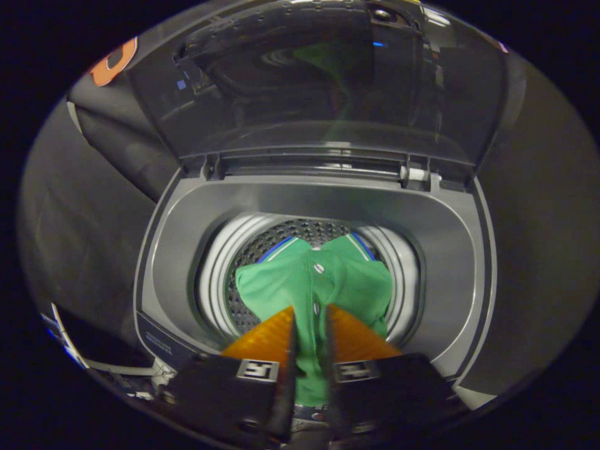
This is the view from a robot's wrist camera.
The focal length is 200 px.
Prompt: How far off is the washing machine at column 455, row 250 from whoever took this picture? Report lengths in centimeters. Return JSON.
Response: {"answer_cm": 15.1}

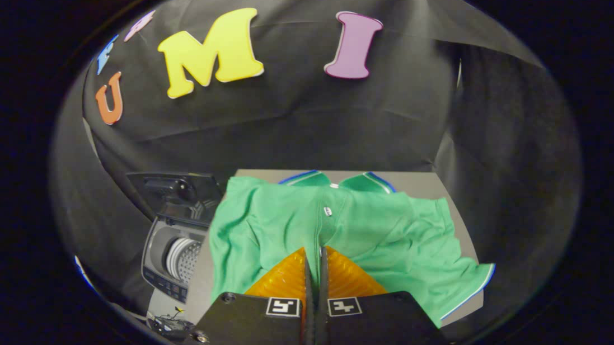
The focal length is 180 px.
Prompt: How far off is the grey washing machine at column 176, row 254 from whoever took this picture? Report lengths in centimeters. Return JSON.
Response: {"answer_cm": 47.6}

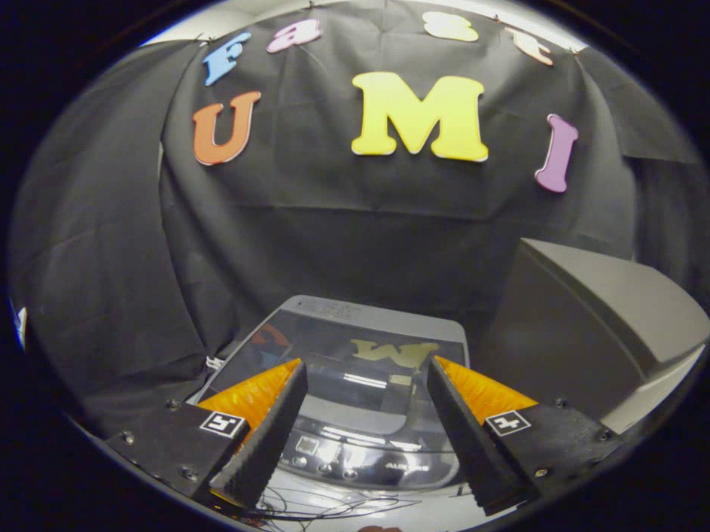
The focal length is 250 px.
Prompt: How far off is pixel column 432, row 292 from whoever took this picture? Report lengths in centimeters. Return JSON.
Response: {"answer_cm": 70.2}

